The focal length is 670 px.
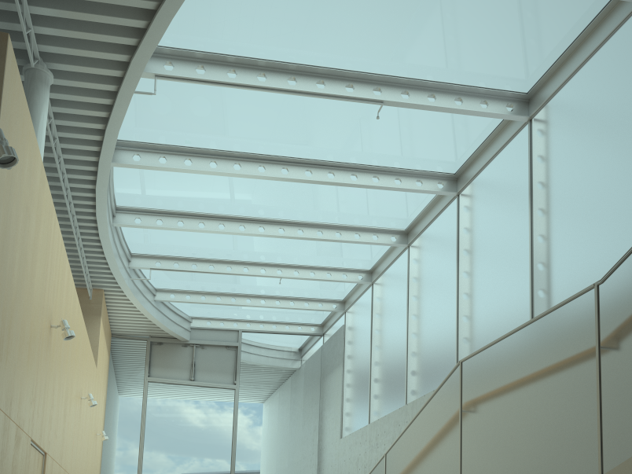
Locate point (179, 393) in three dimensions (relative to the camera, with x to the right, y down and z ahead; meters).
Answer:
(-2.96, 3.25, 14.22)

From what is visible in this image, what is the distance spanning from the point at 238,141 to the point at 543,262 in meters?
3.82

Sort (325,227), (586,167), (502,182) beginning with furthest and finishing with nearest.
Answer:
(325,227) → (502,182) → (586,167)

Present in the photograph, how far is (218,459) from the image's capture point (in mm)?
13797

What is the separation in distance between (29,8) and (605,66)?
493cm

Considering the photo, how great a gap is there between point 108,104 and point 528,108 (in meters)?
4.42

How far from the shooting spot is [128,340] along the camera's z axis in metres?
14.4

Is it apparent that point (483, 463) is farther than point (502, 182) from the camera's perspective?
No

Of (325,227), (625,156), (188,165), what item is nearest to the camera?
(625,156)

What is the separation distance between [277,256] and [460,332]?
4.18 meters

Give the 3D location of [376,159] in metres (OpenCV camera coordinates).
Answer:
(0.75, -0.91, 9.15)

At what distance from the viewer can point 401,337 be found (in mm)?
10696

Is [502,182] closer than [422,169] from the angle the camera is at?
Yes

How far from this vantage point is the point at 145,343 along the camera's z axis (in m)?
14.5

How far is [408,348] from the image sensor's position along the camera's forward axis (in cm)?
1032

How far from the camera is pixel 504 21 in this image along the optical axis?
23.2ft

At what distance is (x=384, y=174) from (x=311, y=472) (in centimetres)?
756

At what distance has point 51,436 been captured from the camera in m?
6.26

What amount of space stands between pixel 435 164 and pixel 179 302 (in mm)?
6170

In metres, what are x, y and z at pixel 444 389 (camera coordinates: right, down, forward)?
(1.00, 1.14, 5.12)

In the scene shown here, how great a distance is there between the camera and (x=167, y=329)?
13874 millimetres

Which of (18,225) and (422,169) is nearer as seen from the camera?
(18,225)

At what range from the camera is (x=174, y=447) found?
44.9 ft
